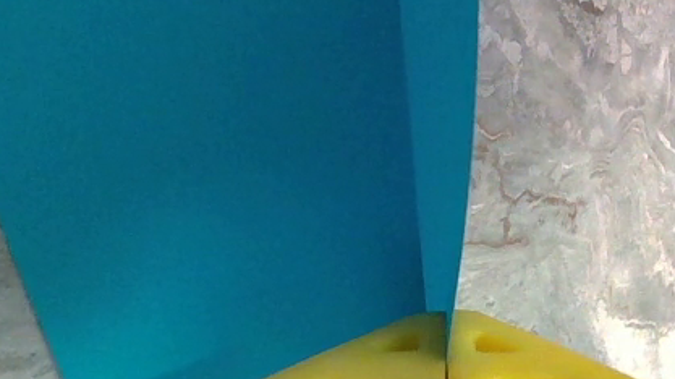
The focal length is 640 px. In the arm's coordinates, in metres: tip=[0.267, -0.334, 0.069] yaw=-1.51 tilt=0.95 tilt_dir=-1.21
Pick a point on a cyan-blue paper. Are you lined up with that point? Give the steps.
Cyan-blue paper: at (208, 51)
Spot straight below the gripper: (246, 265)
Gap right in the image ≈ -0.005 m
Gap up in the image ≈ 0.041 m
Image right, in the arm's axes = (cos(yaw), sin(yaw)) = (cos(-1.51), sin(-1.51)) = (0.061, -0.998)
Image up, in the arm's axes = (-sin(yaw), cos(yaw)) = (0.998, 0.061)
Move = gap right × image right + gap up × image up = -0.005 × (0.061, -0.998) + 0.041 × (0.998, 0.061) = (0.041, 0.007) m
Target = tip + move = (0.267, -0.334) + (0.041, 0.007) = (0.308, -0.327) m
Length of the move = √(0.041² + 0.007²) = 0.042 m
Lined up (within 0.02 m)? 0.042 ≥ 0.02, so no
